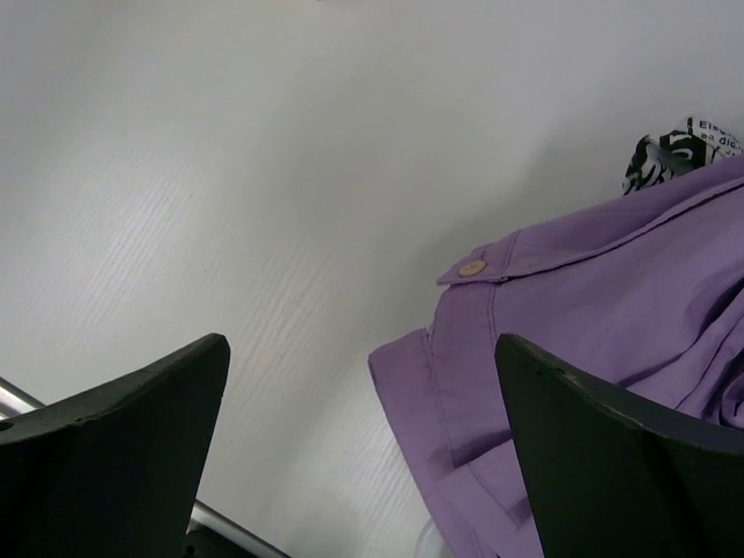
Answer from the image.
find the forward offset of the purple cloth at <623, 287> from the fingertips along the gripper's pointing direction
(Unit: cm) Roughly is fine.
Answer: 4
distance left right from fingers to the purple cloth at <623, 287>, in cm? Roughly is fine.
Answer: right by 11
